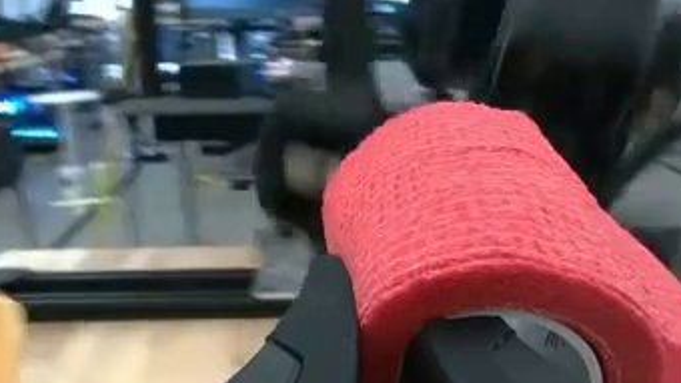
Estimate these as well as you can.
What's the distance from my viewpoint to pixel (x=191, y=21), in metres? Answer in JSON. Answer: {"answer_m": 0.882}
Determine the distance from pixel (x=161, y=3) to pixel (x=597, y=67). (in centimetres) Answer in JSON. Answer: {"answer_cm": 91.3}
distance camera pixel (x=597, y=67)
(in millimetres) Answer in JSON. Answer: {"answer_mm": 219}
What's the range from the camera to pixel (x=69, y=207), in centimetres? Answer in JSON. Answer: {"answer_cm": 351.0}
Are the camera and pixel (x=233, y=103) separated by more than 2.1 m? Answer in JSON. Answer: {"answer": false}
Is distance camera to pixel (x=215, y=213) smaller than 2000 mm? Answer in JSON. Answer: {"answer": false}
